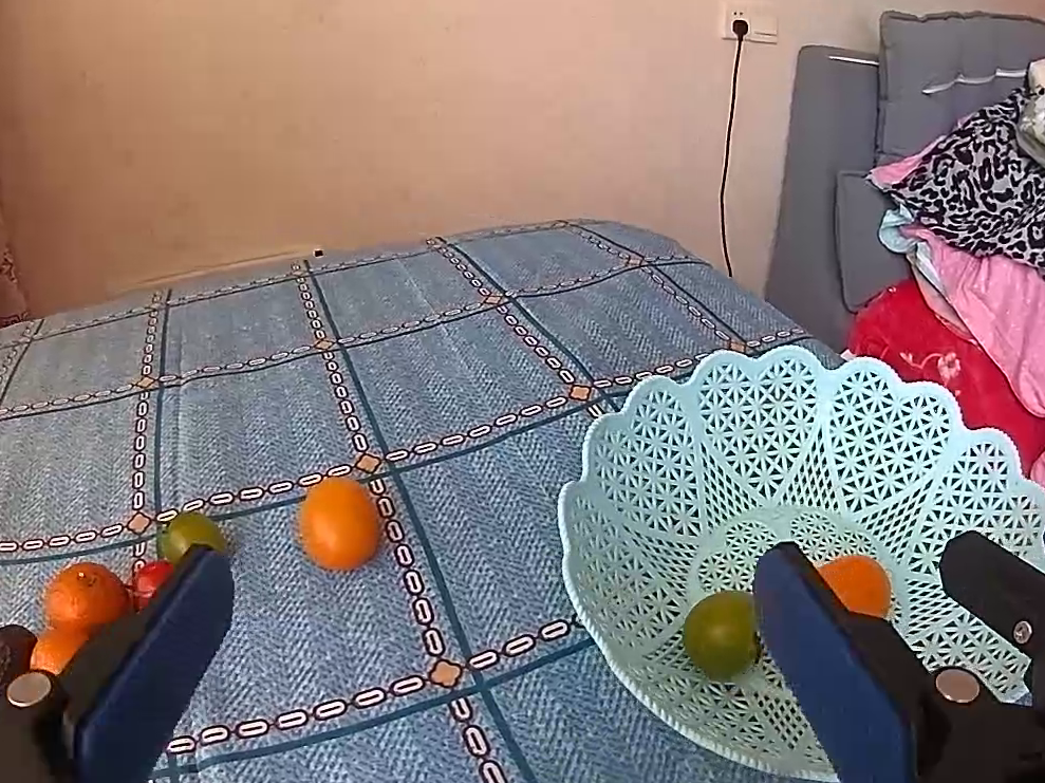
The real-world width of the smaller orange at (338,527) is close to 3.6 cm.
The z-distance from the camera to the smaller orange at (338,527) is 26.7 cm.
